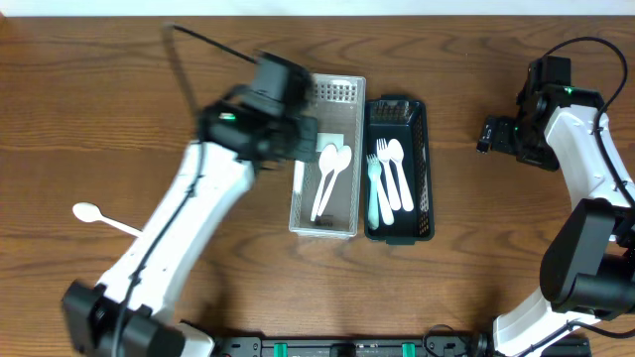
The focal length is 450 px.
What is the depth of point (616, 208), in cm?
46.2
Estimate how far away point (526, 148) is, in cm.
74.3
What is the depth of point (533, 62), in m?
0.712
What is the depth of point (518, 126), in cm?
73.6
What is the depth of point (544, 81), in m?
0.676
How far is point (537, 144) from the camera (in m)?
0.711
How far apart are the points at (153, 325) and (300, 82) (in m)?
0.320
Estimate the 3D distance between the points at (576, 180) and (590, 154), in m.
0.034
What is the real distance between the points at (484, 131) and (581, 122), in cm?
25.4
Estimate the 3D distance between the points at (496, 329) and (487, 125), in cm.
35.3
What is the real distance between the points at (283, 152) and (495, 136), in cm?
40.0
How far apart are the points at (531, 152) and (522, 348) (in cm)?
31.6
